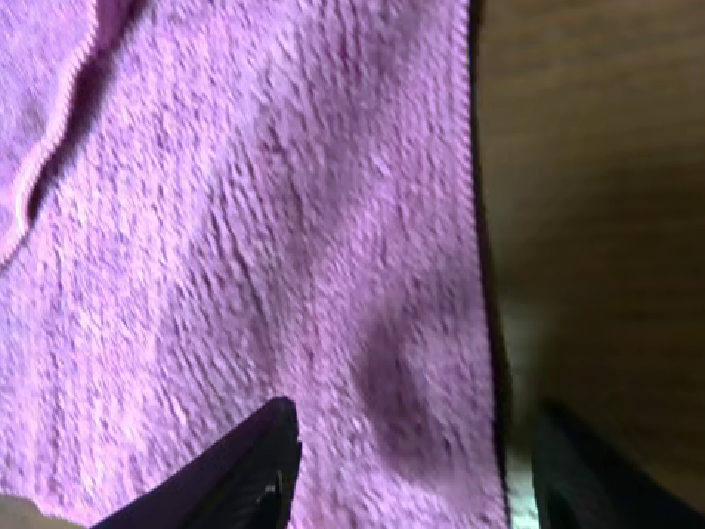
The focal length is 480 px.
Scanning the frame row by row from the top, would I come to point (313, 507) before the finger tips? No.
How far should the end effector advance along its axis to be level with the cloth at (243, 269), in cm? 4.2 centimeters.
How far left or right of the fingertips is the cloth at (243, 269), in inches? Left: 1.8 inches.
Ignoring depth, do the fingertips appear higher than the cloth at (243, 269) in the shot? No.
